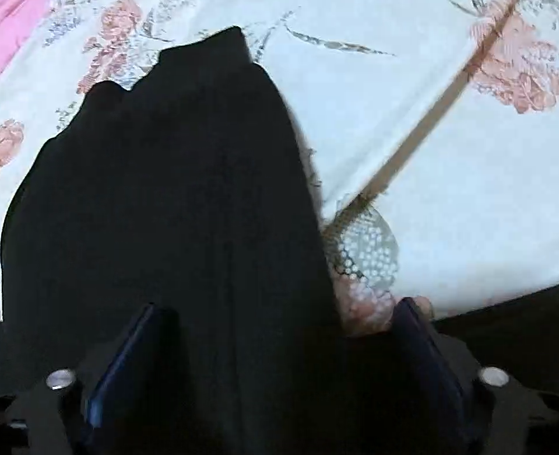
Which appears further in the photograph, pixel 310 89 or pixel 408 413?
pixel 310 89

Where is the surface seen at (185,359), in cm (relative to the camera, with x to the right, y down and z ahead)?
(-3.3, 4.6, 11.8)

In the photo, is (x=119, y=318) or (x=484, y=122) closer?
(x=119, y=318)

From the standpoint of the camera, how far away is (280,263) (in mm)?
131

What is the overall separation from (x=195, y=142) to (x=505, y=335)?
15.6 cm

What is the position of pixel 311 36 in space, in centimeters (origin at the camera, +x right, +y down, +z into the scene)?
(2.1, -12.1, 20.5)

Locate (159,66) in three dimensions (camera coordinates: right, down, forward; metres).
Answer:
(-0.083, -0.110, 0.220)

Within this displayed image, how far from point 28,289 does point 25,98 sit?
23.7 centimetres

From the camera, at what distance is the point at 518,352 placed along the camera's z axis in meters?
0.09

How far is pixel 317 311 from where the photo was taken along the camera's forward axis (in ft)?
0.40

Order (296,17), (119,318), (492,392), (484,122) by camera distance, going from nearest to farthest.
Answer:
(492,392) < (119,318) < (484,122) < (296,17)

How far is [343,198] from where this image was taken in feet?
0.48

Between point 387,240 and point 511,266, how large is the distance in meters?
0.06

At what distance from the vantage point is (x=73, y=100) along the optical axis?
258 millimetres

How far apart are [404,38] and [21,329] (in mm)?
264

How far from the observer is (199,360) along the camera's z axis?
0.382ft

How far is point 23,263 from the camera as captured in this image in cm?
15.1

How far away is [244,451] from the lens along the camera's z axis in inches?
3.78

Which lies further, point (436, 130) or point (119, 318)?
point (436, 130)

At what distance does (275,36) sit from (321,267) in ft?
0.54

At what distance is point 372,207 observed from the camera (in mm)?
150

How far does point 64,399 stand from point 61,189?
140mm

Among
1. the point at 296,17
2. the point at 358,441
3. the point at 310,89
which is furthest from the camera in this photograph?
the point at 296,17
